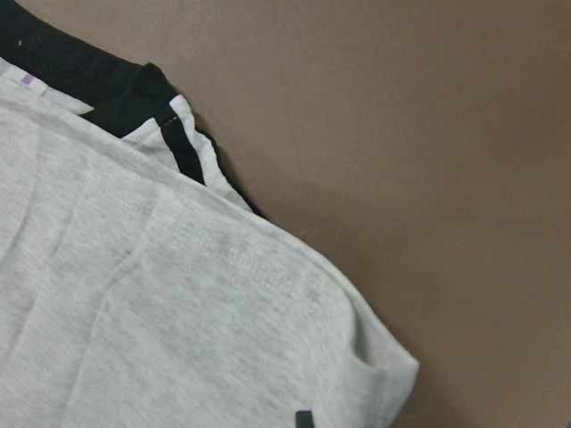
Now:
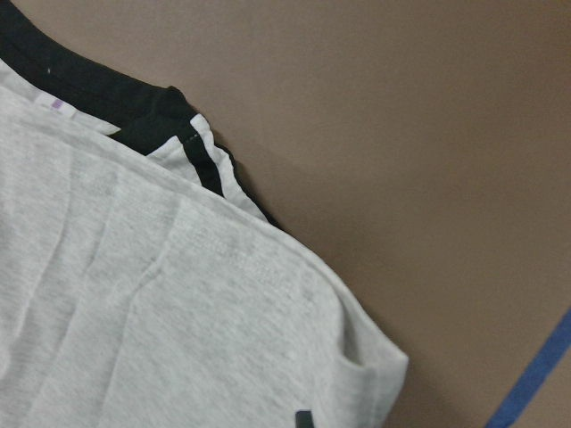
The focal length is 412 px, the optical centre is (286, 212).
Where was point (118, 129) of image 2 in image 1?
[91, 109]
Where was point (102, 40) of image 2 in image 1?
[79, 12]
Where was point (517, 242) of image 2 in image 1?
out of view
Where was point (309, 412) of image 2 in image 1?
moved
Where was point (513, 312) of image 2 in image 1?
out of view
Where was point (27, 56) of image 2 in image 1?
out of view
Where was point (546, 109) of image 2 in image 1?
out of view
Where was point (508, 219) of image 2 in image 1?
out of view
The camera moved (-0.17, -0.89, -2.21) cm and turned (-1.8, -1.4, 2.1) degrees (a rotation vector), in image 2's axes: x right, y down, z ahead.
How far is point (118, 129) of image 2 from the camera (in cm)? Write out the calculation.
Match in image 1: (91, 109)
Lens distortion: small
With the camera's turn undone = (91, 109) rotated by (1.8, 1.4, -2.1) degrees = (98, 103)
Shift in y = 103 - 129 = -26 px
Pixels from centre = 103 - 212 = -109 px
Depth = (focal length × move down - pixels from centre × move ahead) / shift = (412 × (-0.89) - (-109) × (-2.21)) / (-26) = (-366.68 - 240.89) / (-26) = -607.57 / (-26) = 23.4 cm
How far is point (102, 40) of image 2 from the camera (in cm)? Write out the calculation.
Match in image 1: (79, 12)
Lens distortion: small
With the camera's turn undone = (79, 12) rotated by (1.8, 1.4, -2.1) degrees = (81, 6)
Shift in y = 6 - 40 = -34 px
Pixels from centre = 6 - 212 = -206 px
Depth = (focal length × move down - pixels from centre × move ahead) / shift = (412 × (-0.89) - (-206) × (-2.21)) / (-34) = (-366.68 - 455.26) / (-34) = -821.94 / (-34) = 24.2 cm
